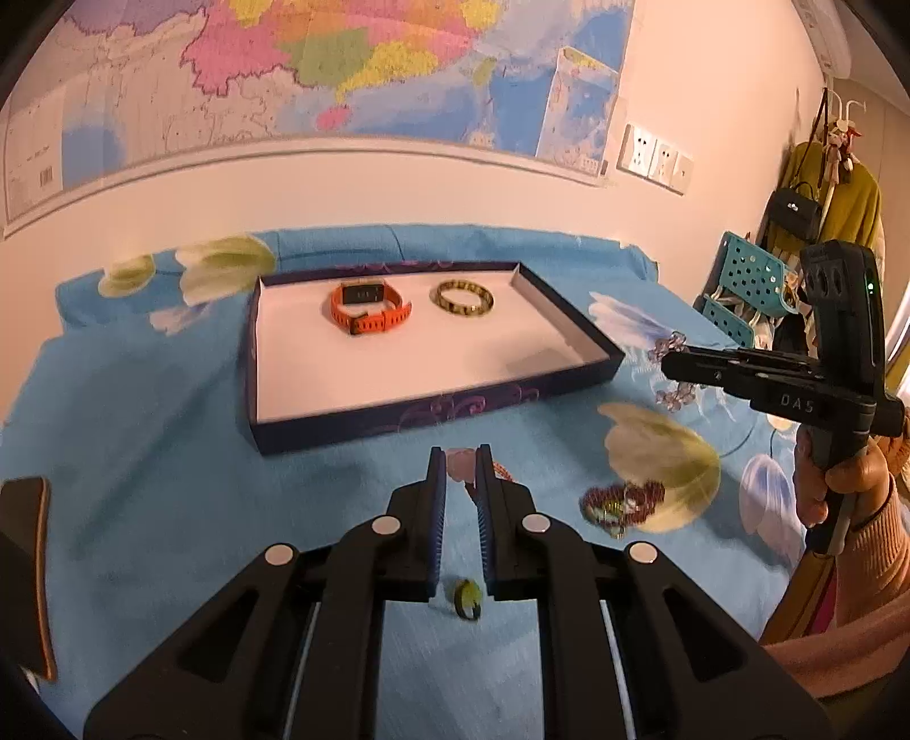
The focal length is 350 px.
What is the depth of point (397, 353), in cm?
27.9
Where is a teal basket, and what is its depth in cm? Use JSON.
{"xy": [718, 314], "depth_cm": 83.1}
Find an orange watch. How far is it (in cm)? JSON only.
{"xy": [348, 294], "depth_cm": 31.2}
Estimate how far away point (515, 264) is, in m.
0.406
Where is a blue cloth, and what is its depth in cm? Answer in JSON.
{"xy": [175, 427], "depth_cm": 17.7}
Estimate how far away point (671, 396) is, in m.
0.204
